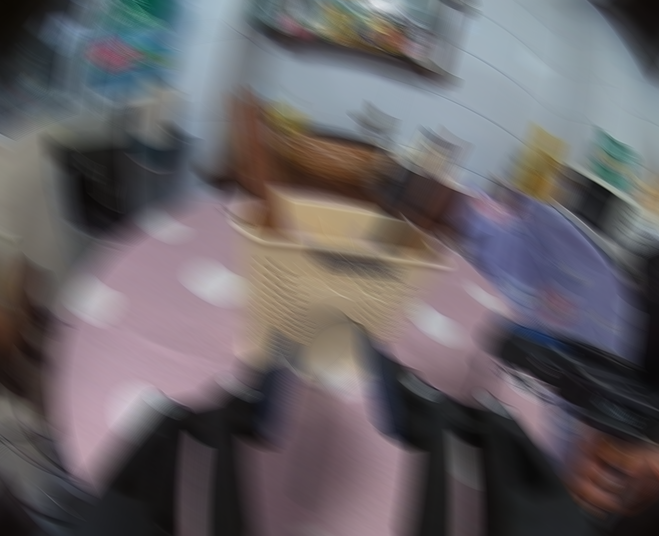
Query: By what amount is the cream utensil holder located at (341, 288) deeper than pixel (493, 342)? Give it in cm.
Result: 5.5 centimetres.
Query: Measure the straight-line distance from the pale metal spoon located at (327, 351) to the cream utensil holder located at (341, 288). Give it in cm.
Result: 5.7 centimetres.
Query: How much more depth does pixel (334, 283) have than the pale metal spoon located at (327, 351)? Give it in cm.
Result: 4.5 centimetres.
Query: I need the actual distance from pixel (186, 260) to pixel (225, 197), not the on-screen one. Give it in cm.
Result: 25.5 centimetres.
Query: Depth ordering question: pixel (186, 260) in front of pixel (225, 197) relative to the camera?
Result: Yes.
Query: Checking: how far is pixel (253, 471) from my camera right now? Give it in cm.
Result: 15.4 centimetres.
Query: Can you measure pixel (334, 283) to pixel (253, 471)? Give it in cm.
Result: 16.9 centimetres.
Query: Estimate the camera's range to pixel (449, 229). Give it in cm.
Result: 16.7 centimetres.
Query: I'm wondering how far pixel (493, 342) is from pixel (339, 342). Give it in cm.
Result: 8.9 centimetres.
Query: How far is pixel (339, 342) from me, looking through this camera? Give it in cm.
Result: 13.0 centimetres.
